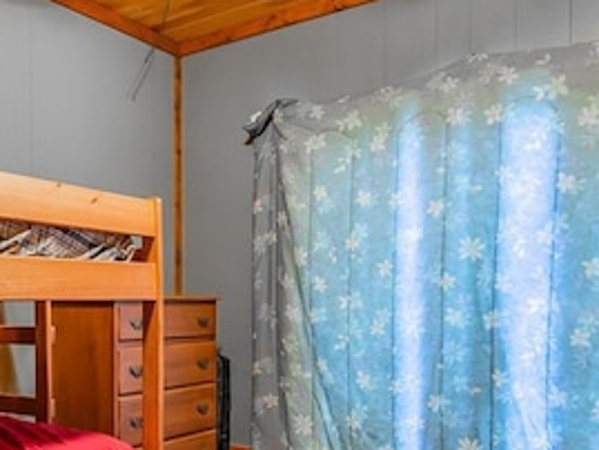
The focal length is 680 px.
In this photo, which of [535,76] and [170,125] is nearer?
[535,76]

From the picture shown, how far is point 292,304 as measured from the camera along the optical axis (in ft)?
10.9

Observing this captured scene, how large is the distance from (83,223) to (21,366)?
1187mm

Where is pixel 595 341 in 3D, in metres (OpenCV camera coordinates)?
(1.06, 0.45, 2.82)

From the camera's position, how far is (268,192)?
3.47 meters

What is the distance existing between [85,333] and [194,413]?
0.69m

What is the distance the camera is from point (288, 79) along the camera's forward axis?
3655 millimetres

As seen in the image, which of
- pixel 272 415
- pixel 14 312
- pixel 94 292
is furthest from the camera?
pixel 272 415

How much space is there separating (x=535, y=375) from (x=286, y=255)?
1172mm

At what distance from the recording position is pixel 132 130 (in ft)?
11.8

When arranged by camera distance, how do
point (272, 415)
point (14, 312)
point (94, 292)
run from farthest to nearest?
point (272, 415), point (14, 312), point (94, 292)

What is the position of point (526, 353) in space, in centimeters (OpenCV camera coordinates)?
(86, 52, 292)

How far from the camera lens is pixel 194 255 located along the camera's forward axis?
3805 millimetres

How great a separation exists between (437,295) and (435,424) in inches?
21.5

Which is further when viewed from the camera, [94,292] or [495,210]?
[495,210]

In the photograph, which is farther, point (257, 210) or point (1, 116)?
point (257, 210)

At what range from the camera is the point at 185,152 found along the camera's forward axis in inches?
153

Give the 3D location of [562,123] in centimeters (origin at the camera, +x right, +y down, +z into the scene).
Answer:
(95, -36, 295)

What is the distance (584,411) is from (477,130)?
1.17 meters

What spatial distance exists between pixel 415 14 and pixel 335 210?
3.07 feet

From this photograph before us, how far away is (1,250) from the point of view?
1677 millimetres

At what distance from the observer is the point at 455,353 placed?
9.90 feet

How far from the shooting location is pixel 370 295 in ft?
10.5
